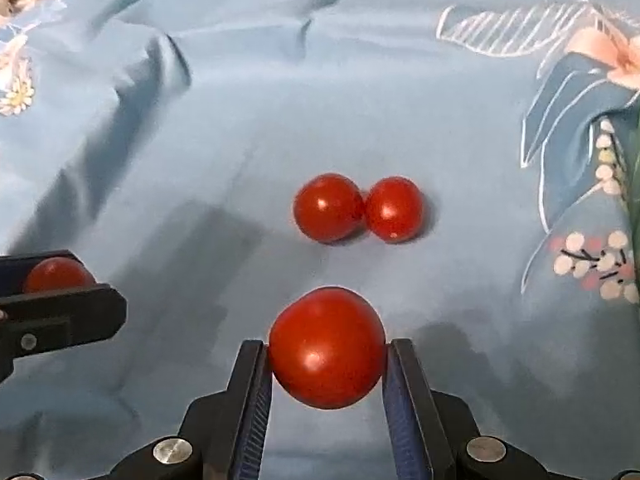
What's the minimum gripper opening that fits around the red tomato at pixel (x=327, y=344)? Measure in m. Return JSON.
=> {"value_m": 0.027}
